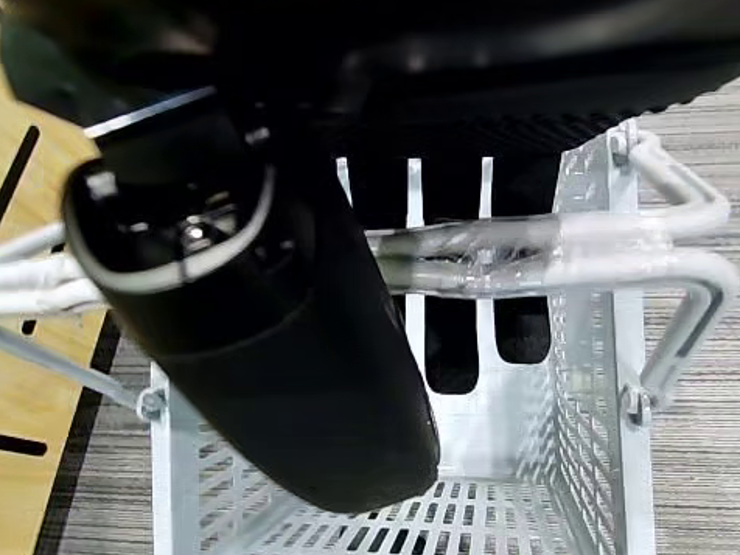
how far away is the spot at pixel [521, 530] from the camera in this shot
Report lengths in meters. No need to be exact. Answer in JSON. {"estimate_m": 0.30}
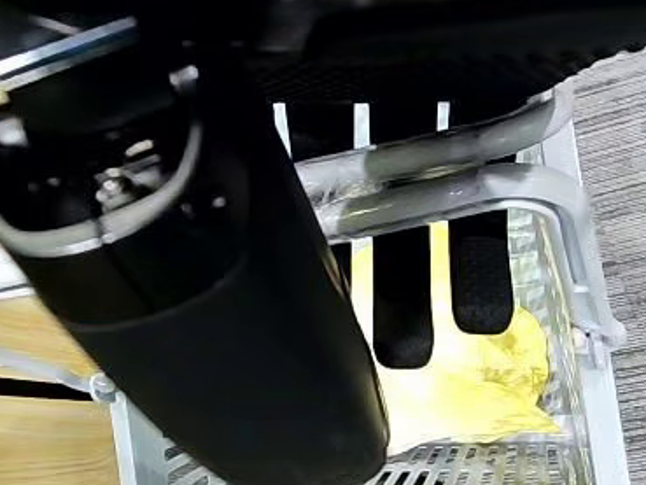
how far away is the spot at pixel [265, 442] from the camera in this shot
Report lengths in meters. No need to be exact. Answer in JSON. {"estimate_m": 0.08}
